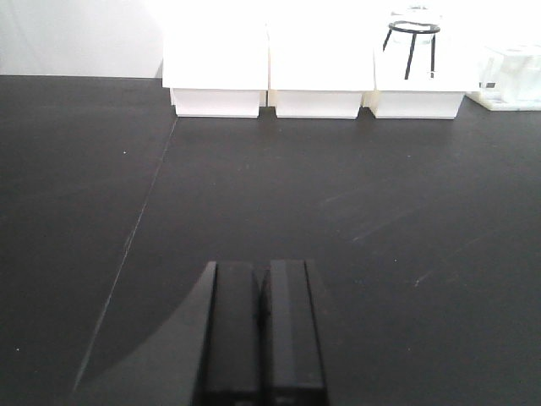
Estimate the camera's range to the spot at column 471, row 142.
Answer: Maybe 57.8 cm.
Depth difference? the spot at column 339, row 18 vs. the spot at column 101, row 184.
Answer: 30.1 cm, approximately.
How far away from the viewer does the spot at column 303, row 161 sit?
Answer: About 53.6 cm from the camera.
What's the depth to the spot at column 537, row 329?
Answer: That's 30.9 cm.
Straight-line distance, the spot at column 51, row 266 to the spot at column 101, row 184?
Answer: Best guess: 13.5 cm.
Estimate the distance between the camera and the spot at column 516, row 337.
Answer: That's 30.3 cm.
